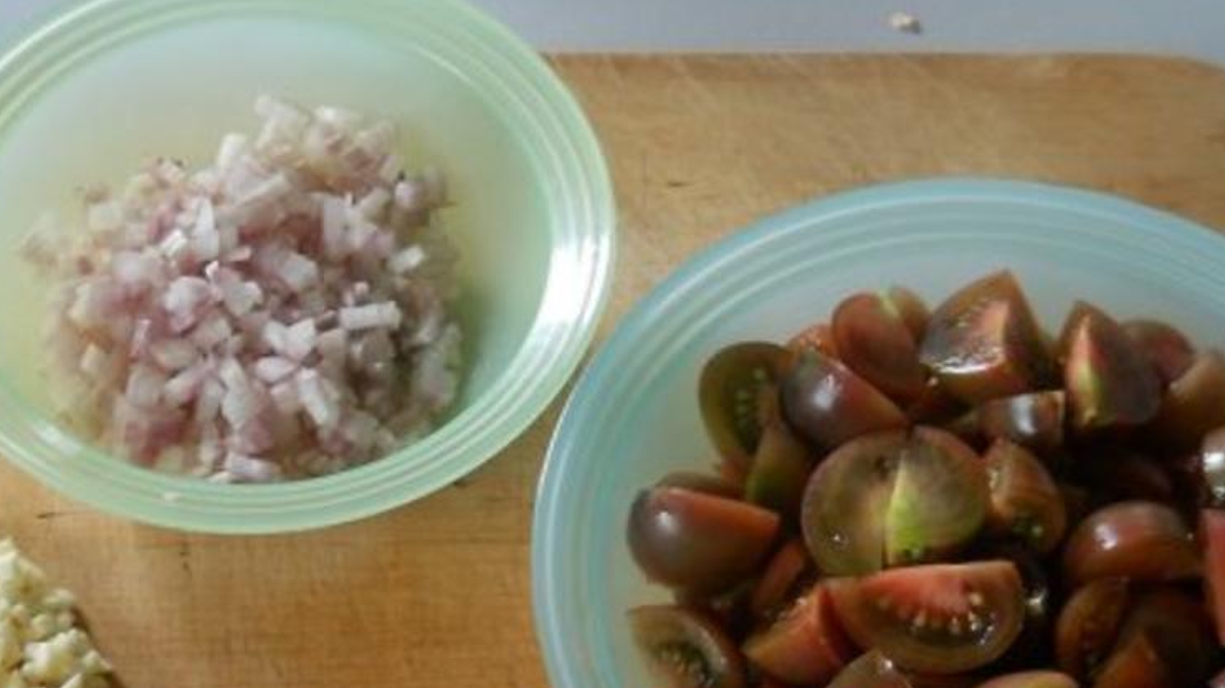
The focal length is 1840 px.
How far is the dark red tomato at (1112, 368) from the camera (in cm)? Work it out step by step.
Endpoints: (1090, 304), (1090, 433)
Actual span ≈ 2.7 cm
Apparent span = 433 - 304 = 129 px
Distance from the camera = focal length · actual span / apparent span = 1840 · 2.7 / 129 = 38.5 cm
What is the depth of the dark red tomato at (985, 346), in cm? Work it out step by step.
Endpoints: (977, 279), (1028, 392)
Actual span ≈ 2.7 cm
Apparent span = √((1028 - 977)² + (392 - 279)²) = 124 px
Distance from the camera = focal length · actual span / apparent span = 1840 · 2.7 / 124 = 40.1 cm
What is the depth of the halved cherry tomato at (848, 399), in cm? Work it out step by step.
Endpoints: (794, 349), (897, 431)
Actual span ≈ 2.8 cm
Apparent span = √((897 - 794)² + (431 - 349)²) = 132 px
Distance from the camera = focal length · actual span / apparent span = 1840 · 2.8 / 132 = 39.0 cm
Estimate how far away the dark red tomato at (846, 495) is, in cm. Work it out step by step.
Endpoints: (860, 437), (842, 577)
Actual span ≈ 2.9 cm
Apparent span = √((860 - 842)² + (577 - 437)²) = 141 px
Distance from the camera = focal length · actual span / apparent span = 1840 · 2.9 / 141 = 37.8 cm
